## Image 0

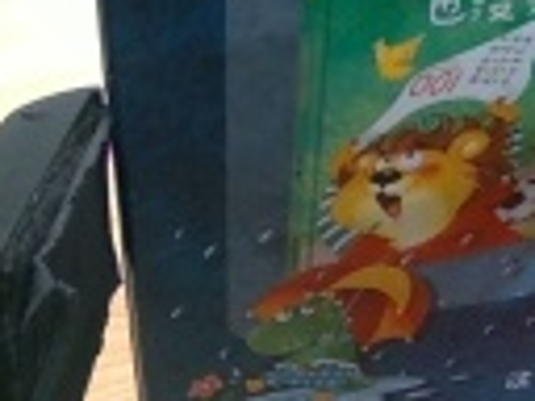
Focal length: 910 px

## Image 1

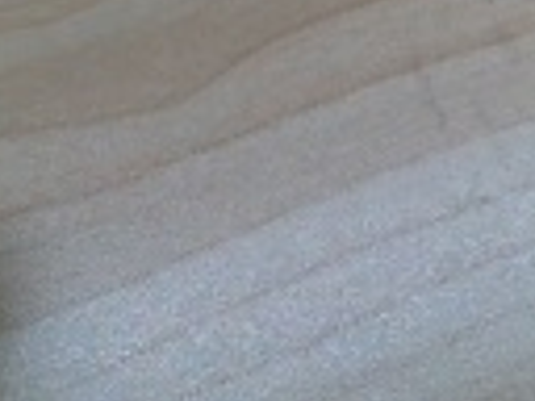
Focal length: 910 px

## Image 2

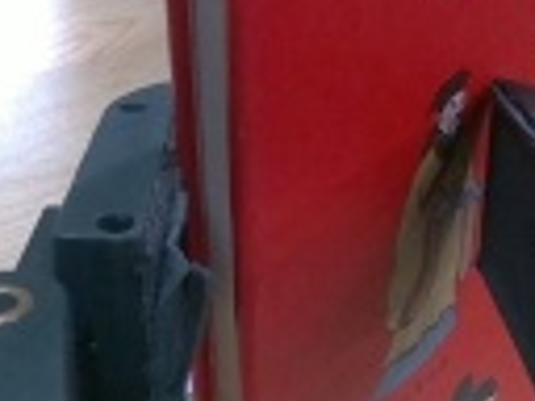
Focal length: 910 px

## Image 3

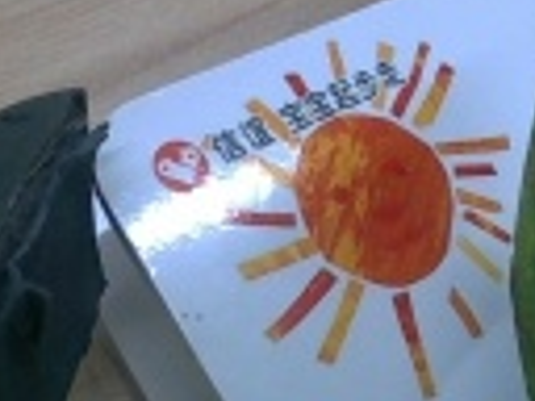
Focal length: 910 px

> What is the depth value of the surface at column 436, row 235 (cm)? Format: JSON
{"answer_cm": 11.2}
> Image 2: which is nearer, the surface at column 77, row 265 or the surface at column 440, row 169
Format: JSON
{"answer": "surface at column 77, row 265"}
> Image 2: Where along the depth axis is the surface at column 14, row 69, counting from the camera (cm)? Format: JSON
{"answer_cm": 36.7}
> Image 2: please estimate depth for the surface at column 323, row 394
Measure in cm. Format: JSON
{"answer_cm": 10.4}
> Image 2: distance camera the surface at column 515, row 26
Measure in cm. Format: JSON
{"answer_cm": 10.5}
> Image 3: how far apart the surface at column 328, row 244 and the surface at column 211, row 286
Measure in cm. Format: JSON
{"answer_cm": 1.6}
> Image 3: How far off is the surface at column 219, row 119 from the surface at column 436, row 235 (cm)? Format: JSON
{"answer_cm": 3.0}
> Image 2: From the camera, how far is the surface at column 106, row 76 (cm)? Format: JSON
{"answer_cm": 37.5}
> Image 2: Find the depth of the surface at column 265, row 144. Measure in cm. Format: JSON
{"answer_cm": 7.6}
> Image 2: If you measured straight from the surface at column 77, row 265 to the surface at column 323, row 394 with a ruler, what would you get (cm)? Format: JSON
{"answer_cm": 4.1}
